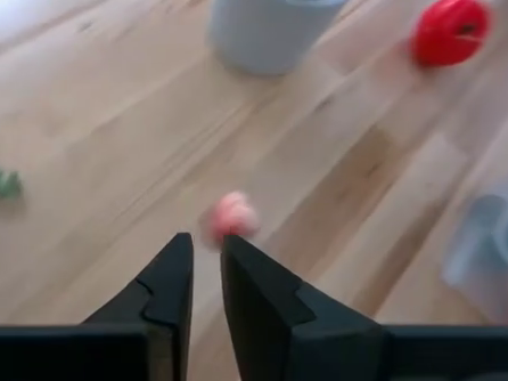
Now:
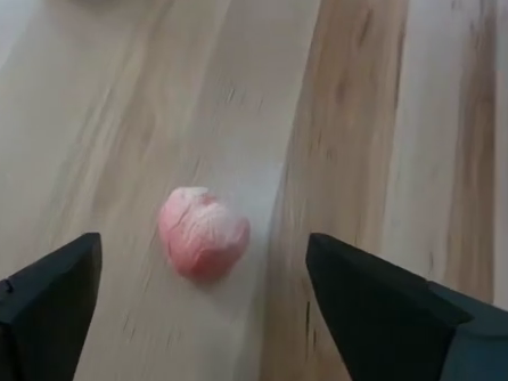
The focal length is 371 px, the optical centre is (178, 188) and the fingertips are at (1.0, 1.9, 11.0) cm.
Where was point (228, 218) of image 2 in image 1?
[253, 217]
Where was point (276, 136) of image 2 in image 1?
[294, 196]
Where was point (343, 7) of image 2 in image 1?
[368, 150]
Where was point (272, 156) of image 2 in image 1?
[287, 205]
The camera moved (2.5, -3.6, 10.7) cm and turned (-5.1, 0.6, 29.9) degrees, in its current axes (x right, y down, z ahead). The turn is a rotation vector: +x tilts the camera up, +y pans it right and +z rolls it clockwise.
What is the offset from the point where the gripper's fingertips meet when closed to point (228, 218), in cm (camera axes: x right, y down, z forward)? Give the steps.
Same point in image 1: (253, 217)
Lens distortion: small
Without the rotation = (253, 217) rotated by (5.1, -0.6, -29.9) degrees = (245, 145)
Shift in y = 145 − 218 = -73 px
Pixels from centre = 145 − 188 = -43 px
Depth = (focal length × move down − pixels from centre × move ahead) / shift = (371 × (-3.6) − (-43) × 10.7) / (-73) = (-1335.6 − (-460.1)) / (-73) = -875.5 / (-73) = 12.0 cm
Right of the camera = (x − centre x) × depth / focal length = (228 − 178) × 12.0 / 371 = 1.6 cm
Down from the camera = (y − centre y) × depth / focal length = (218 − 188) × 12.0 / 371 = 1.0 cm
Offset = (right, down, depth) − fingertips = (1.6, 1.0, 12.0) − (1.0, 1.9, 11.0) = (0.6, -0.9, 1.0) cm
Would the fingertips close on that exact spot? maybe
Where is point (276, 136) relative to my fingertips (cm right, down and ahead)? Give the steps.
Same point in image 1: (294, 196)
Lens distortion: small
Without the rotation = (294, 196) rotated by (5.1, -0.6, -29.9) degrees = (271, 106)
Shift in y = 106 − 136 = -30 px
Pixels from centre = 106 − 188 = -82 px
Depth = (focal length × move down − pixels from centre × move ahead) / shift = (371 × (-3.6) − (-82) × 10.7) / (-30) = (-1335.6 − (-877.4)) / (-30) = -458.2 / (-30) = 15.3 cm
Right of the camera = (x − centre x) × depth / focal length = (276 − 178) × 15.3 / 371 = 4.0 cm
Down from the camera = (y − centre y) × depth / focal length = (136 − 188) × 15.3 / 371 = -2.1 cm
Offset = (right, down, depth) − fingertips = (4.0, -2.1, 15.3) − (1.0, 1.9, 11.0) = (3.0, -4.0, 4.3) cm
Would the fingertips close on that exact spot? no
